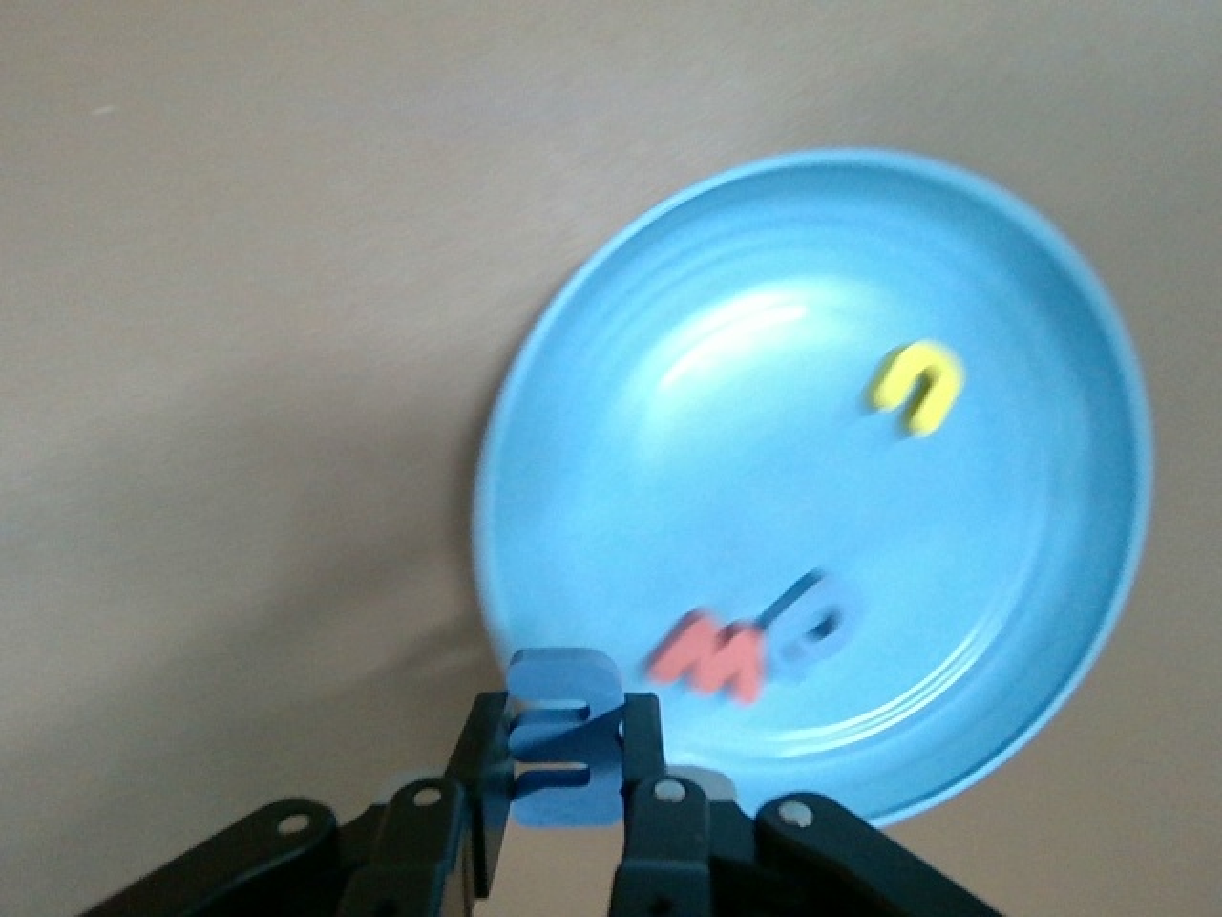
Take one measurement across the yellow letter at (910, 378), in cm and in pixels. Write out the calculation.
Actual size: about 2.4 cm
Edges: (887, 363), (951, 406)
Apparent size = sqrt((951 - 887)^2 + (406 - 363)^2) = 77 px
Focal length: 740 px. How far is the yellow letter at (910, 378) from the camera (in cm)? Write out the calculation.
Distance from the camera = focal length * actual size / apparent size = 740 * 2.4 / 77 = 23.1 cm
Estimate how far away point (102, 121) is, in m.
0.185
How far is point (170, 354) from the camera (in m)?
0.196
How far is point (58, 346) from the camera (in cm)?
19.1
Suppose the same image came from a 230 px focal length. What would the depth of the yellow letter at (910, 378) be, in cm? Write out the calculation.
Distance from the camera = focal length * actual size / apparent size = 230 * 2.4 / 77 = 7.2 cm
